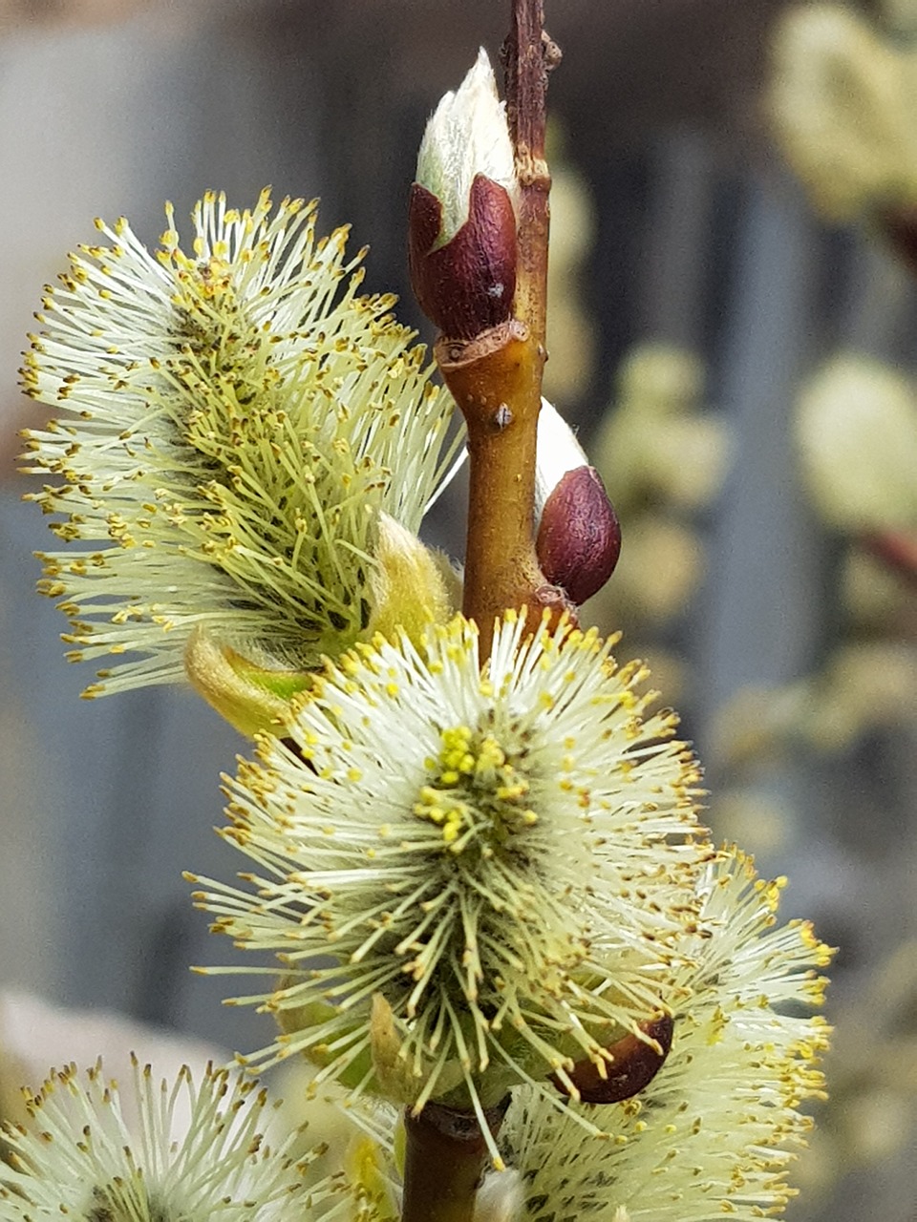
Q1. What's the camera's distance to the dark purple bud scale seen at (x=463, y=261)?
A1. 0.091 m.

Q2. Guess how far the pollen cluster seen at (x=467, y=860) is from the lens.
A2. 0.092 m.

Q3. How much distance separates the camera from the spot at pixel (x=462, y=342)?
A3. 0.093 m.

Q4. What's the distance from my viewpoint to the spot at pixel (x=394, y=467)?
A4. 0.103 m.

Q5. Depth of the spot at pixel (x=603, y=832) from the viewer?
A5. 0.091 m.

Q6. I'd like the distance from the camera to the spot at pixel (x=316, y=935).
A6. 0.093 m.

